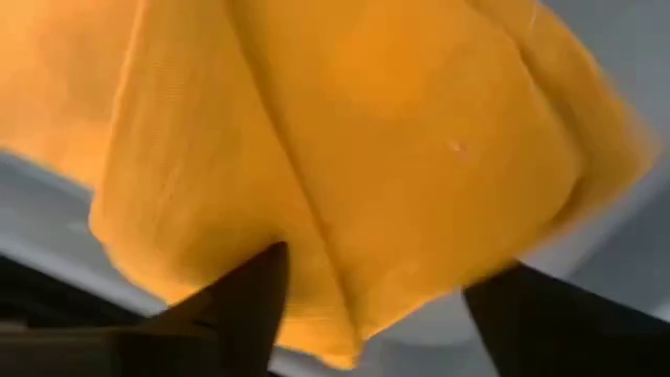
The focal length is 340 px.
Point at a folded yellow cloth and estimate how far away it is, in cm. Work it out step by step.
Pixel: (345, 157)
Endpoints: (84, 184), (627, 184)
Apparent size = 627 - 84 = 543 px
Physical size ≈ 17.3 cm
Depth = focal length × physical size / apparent size = 340 × 17.3 / 543 = 10.8 cm
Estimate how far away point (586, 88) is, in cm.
8.9
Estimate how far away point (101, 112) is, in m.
0.104
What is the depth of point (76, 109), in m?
0.105
